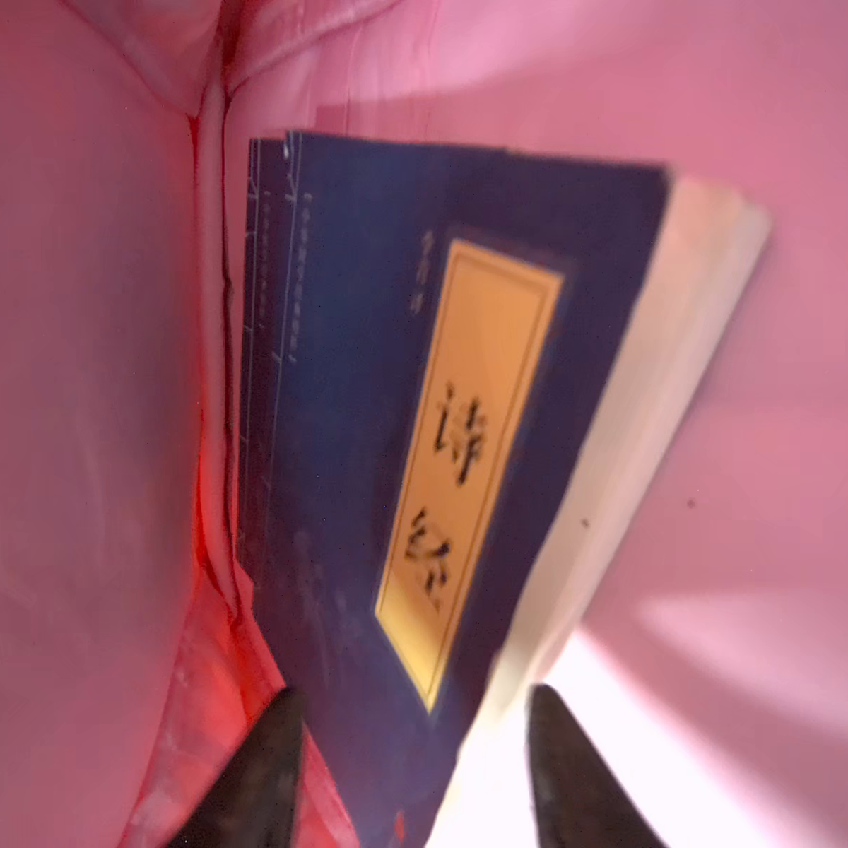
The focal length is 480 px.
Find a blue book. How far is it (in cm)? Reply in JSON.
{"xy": [361, 331], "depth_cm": 11.8}
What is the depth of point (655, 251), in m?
0.06
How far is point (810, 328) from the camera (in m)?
0.06
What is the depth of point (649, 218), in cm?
6.4
